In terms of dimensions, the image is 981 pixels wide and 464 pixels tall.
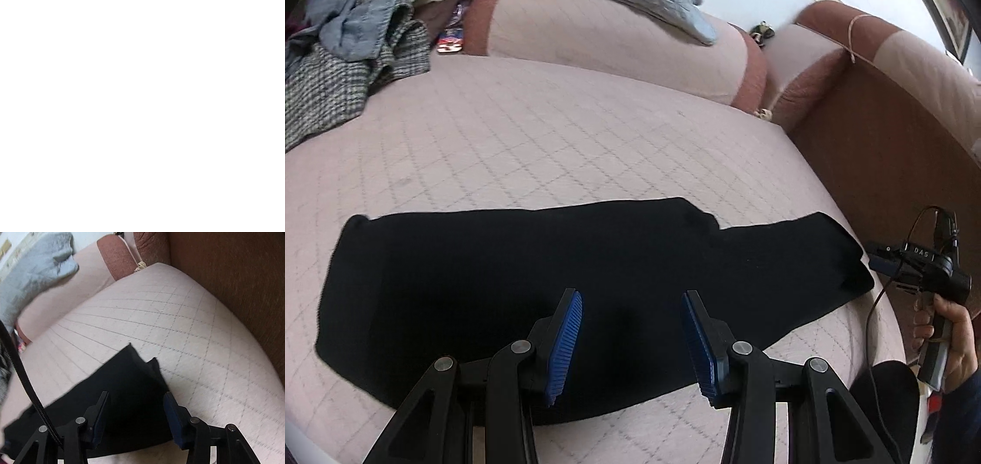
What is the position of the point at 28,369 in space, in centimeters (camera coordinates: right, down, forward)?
(-47.4, 7.8, 38.7)

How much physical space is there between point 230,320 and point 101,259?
1.629 ft

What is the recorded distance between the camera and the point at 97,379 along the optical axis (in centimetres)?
20.4

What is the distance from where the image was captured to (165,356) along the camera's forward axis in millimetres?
201

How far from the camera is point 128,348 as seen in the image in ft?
0.767

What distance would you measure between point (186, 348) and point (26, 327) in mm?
804

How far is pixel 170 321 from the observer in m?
0.244

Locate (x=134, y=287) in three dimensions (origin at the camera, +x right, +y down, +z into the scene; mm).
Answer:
(-23, -191, 379)

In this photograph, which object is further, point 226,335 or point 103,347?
point 103,347

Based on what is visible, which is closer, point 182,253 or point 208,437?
point 208,437

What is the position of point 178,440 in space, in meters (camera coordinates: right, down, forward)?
(0.023, 0.056, 0.063)

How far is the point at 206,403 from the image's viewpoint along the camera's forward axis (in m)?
0.139

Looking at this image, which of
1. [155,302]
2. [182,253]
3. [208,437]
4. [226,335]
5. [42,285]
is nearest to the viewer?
[208,437]

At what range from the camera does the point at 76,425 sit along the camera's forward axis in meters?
0.062

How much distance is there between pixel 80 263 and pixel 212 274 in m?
0.485

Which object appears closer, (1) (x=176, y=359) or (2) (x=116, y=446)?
(2) (x=116, y=446)

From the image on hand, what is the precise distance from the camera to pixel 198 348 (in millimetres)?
189

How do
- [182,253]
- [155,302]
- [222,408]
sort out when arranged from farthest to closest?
1. [182,253]
2. [155,302]
3. [222,408]

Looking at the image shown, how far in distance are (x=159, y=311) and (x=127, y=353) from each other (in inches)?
4.66

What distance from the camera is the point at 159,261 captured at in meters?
0.454

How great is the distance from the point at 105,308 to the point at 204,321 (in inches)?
10.59

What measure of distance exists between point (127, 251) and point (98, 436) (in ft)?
1.937

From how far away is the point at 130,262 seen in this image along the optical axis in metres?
0.455
